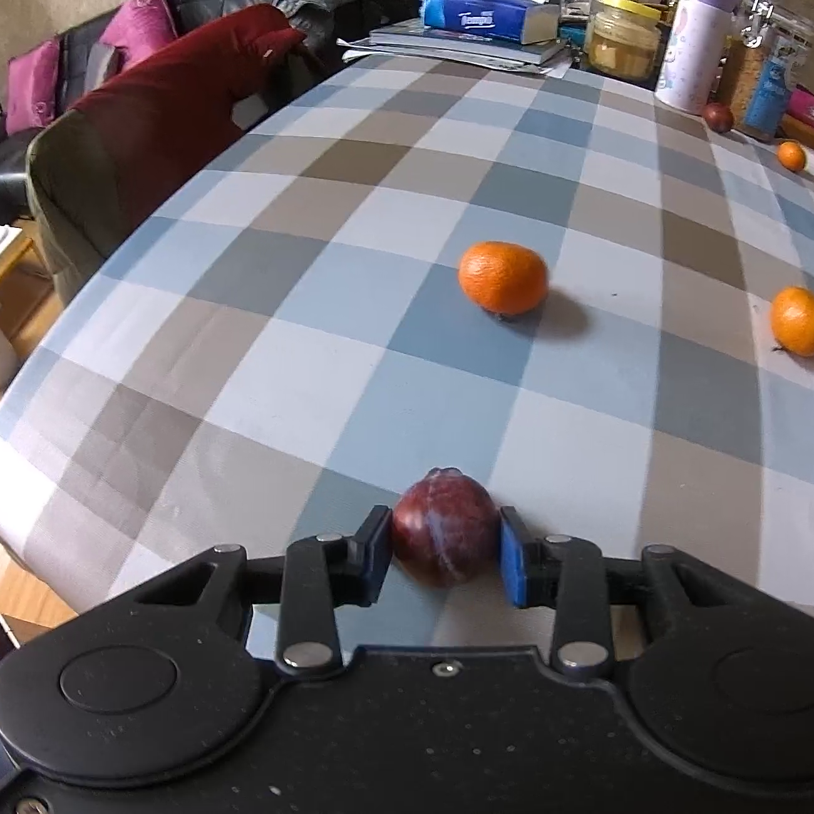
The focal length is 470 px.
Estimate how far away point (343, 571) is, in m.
0.10
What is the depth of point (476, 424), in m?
0.20
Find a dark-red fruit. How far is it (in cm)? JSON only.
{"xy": [445, 521], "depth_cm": 13.4}
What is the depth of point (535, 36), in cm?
46.5
